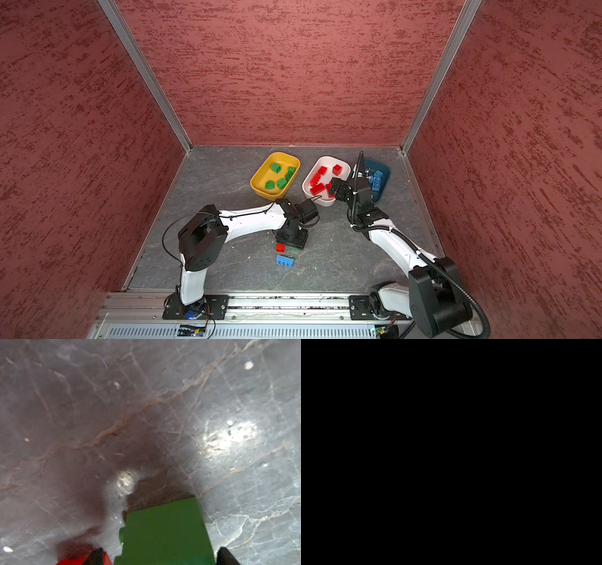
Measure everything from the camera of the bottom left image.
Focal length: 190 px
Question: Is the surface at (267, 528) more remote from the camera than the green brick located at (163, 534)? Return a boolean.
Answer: True

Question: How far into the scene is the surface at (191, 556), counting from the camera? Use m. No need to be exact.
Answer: Around 0.07 m.

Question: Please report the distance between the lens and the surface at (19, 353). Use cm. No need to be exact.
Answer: Close to 7 cm.

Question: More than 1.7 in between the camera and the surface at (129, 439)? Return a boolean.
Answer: True

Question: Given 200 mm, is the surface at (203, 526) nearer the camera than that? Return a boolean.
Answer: True

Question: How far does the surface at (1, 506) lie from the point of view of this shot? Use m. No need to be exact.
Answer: The surface at (1, 506) sits about 0.10 m away.

